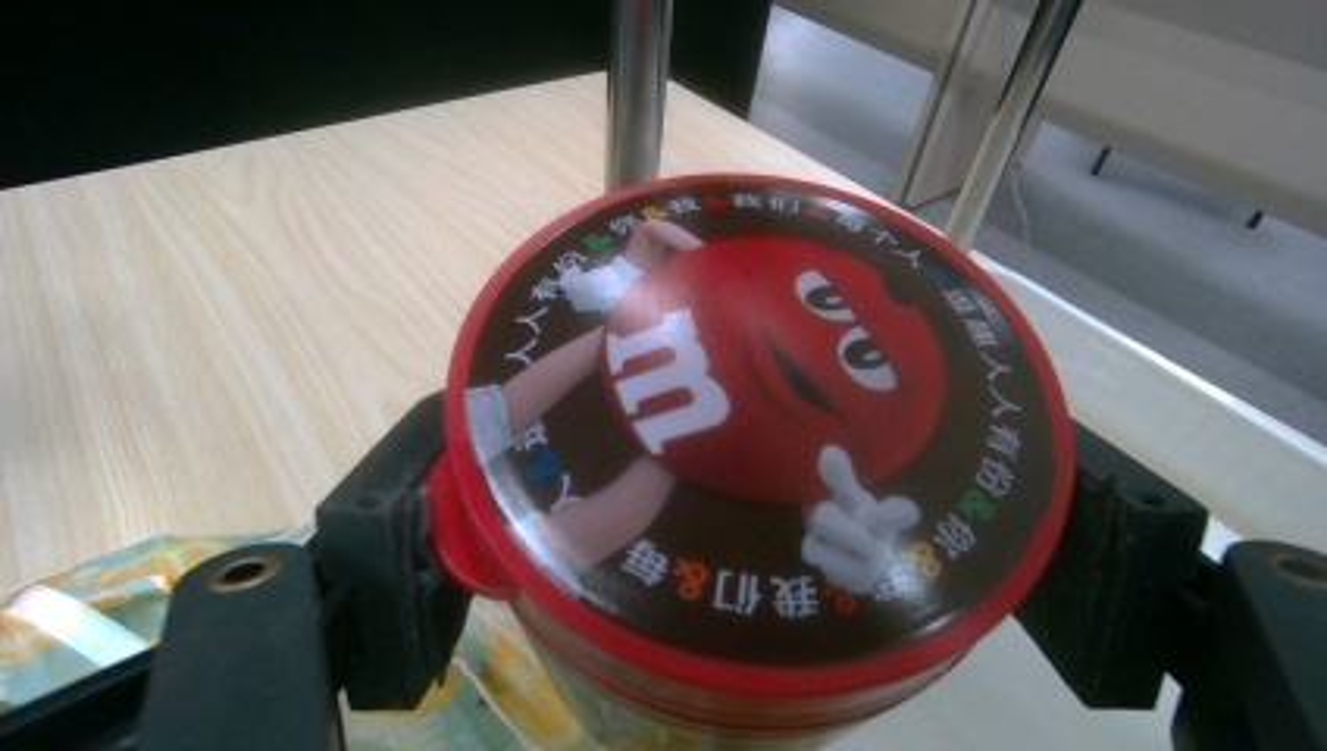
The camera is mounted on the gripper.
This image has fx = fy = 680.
Question: 0.16 m wide hole, the red lid pass or not
(Y/N)
Answer: Y

Question: Could you estimate how far the red lid is from the camera? I need it in m. A rough figure will do. Number only.
Answer: 0.07

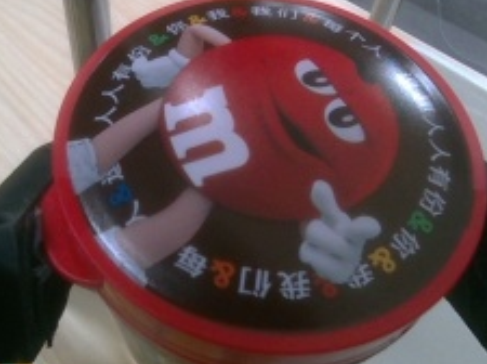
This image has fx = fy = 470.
Question: Could you estimate how far the red lid is from the camera? I need it in m. A rough figure will do. Number only.
Answer: 0.07

